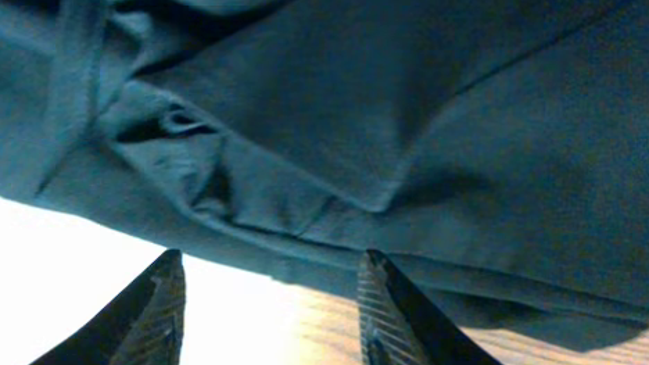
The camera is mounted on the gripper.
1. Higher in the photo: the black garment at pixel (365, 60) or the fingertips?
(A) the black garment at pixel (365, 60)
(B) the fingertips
A
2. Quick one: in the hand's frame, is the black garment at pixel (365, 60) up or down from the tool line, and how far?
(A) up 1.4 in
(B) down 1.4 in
A
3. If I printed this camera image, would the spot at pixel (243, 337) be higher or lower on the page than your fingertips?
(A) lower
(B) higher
A
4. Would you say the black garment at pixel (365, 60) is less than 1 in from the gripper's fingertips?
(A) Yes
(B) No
B
